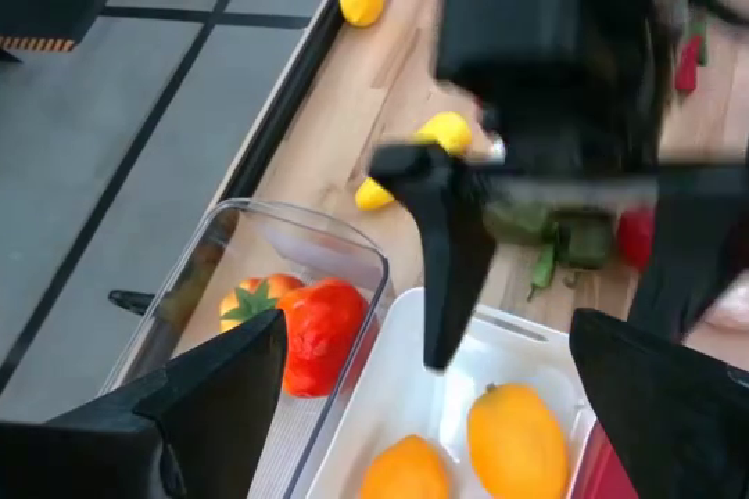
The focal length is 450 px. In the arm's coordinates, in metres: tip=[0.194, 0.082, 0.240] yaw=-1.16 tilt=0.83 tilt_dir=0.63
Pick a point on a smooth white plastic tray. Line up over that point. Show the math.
Smooth white plastic tray: at (408, 401)
Where the gripper would land: (477, 421)
Error right in the picture ≈ -0.053 m
Error up in the picture ≈ 0.020 m
Picture right, in the arm's axes = (cos(yaw), sin(yaw)) = (cos(-1.16), sin(-1.16)) = (0.399, -0.917)
Picture up, in the arm's axes = (-sin(yaw), cos(yaw)) = (0.917, 0.399)
Move = error right * picture right + error up * picture up = -0.053 * (0.399, -0.917) + 0.020 * (0.917, 0.399) = (-0.003, 0.057) m
Target = tip + move = (0.194, 0.082) + (-0.003, 0.057) = (0.191, 0.139) m
Distance to move = sqrt((-0.003)^2 + 0.057^2) = 0.057 m
Lined up to begin with (within 0.02 m)? 0.057 >= 0.02, so no
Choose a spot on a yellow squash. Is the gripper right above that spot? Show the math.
Yellow squash: at (513, 431)
Where the gripper would land: (477, 421)
Error right in the picture ≈ 0.022 m
Error up in the picture ≈ -0.007 m
Picture right, in the arm's axes = (cos(yaw), sin(yaw)) = (cos(-1.16), sin(-1.16)) = (0.399, -0.917)
Picture up, in the arm's axes = (-sin(yaw), cos(yaw)) = (0.917, 0.399)
Move = error right * picture right + error up * picture up = 0.022 * (0.399, -0.917) + (-0.007) * (0.917, 0.399) = (0.002, -0.023) m
Target = tip + move = (0.194, 0.082) + (0.002, -0.023) = (0.196, 0.059) m
Distance to move = sqrt(0.002^2 + (-0.023)^2) = 0.023 m
Lined up (within 0.02 m)? 0.023 >= 0.02, so no
